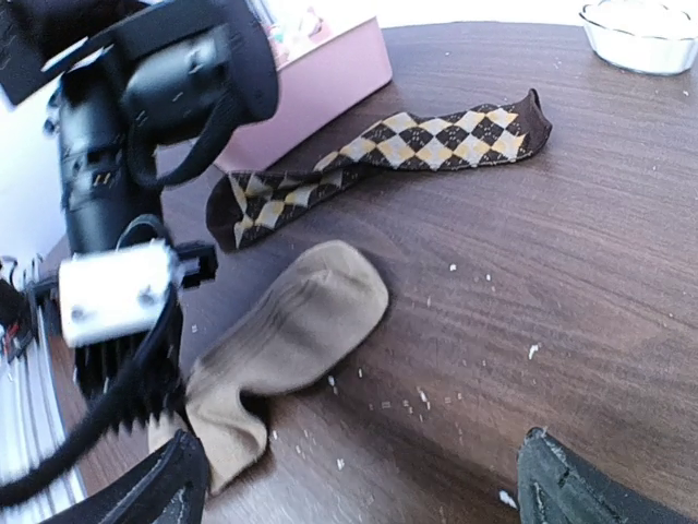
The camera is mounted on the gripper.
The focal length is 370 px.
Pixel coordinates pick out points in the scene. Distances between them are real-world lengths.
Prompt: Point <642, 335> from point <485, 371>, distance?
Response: 8.0 centimeters

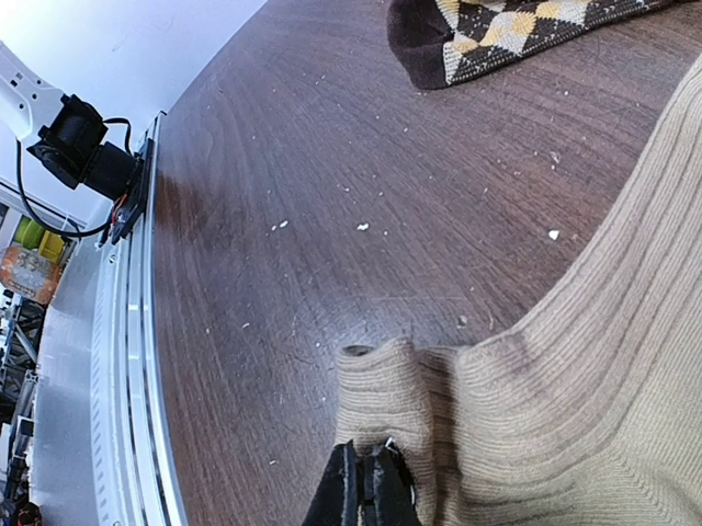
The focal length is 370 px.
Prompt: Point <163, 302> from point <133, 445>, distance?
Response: 10.1 centimeters

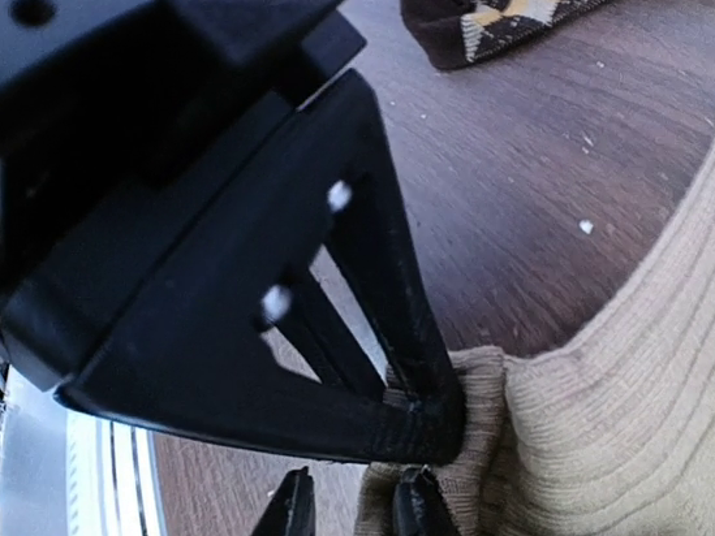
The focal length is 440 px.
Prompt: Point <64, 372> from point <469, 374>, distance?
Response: 8.6 centimeters

